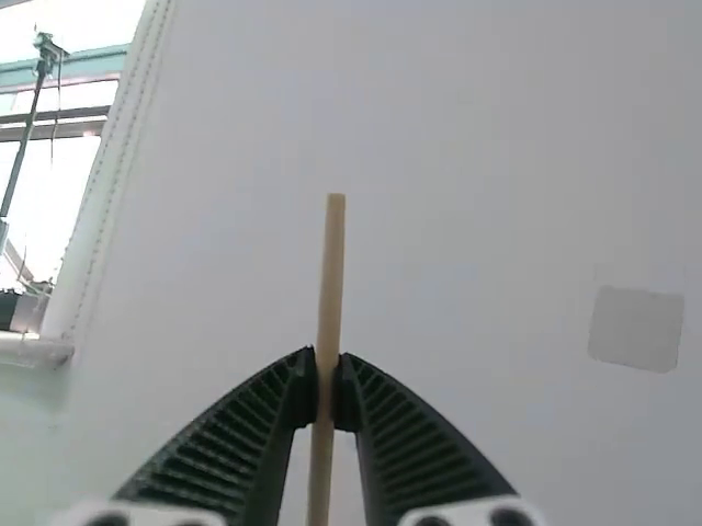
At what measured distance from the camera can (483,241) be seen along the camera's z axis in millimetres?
454

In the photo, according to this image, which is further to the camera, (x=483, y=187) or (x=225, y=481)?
(x=483, y=187)

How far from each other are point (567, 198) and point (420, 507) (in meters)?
0.411

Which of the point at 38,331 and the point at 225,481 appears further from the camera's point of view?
the point at 38,331

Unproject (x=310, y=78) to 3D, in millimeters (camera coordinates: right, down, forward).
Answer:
(-60, -221, 591)

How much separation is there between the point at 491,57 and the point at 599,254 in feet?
0.769

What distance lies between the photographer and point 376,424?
9.9 centimetres

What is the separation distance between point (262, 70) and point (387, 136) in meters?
0.208

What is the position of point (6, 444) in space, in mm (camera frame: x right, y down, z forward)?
(-431, 219, 597)

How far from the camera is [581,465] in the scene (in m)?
0.375

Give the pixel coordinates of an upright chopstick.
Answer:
(332, 263)

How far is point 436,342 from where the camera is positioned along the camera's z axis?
44.3cm

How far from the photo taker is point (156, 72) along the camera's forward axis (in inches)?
27.19

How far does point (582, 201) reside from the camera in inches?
17.09

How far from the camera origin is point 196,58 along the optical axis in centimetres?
67.2

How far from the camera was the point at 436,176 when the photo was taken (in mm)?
492

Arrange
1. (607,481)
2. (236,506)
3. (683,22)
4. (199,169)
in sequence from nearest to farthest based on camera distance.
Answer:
(236,506) < (607,481) < (683,22) < (199,169)

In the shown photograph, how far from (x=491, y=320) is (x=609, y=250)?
0.112m
